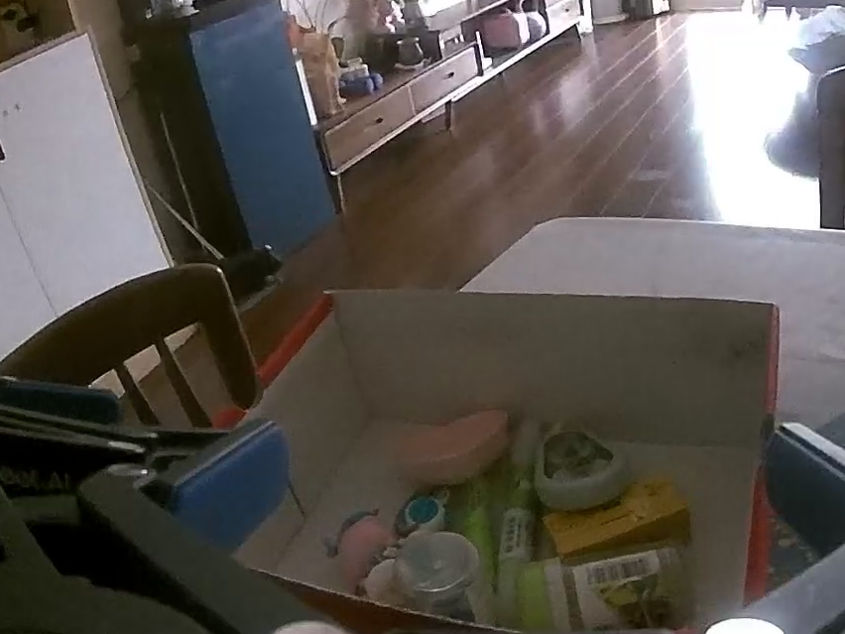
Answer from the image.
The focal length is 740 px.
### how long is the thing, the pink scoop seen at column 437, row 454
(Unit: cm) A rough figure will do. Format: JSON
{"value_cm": 7}

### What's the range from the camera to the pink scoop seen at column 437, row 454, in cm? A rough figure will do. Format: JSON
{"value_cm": 42}

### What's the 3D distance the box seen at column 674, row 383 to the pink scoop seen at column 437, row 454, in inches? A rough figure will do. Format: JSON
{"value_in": 6}

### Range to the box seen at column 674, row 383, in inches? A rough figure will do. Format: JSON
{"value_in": 16}

